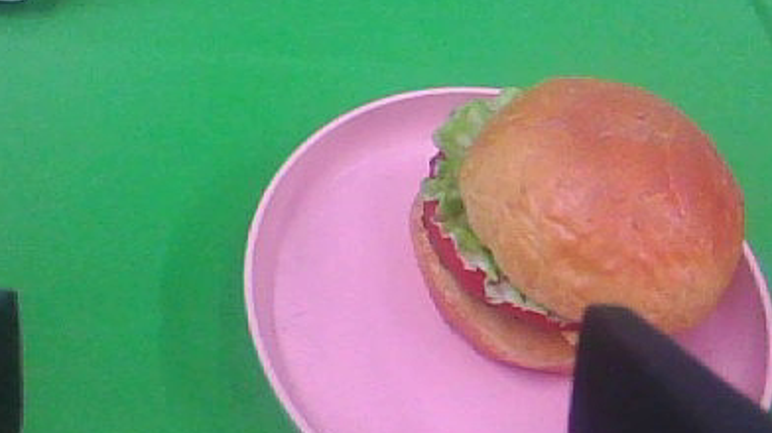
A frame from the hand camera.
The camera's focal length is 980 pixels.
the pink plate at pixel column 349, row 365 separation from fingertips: 10.5 inches
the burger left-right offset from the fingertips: right by 3.9 inches
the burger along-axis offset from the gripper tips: 7.5 inches
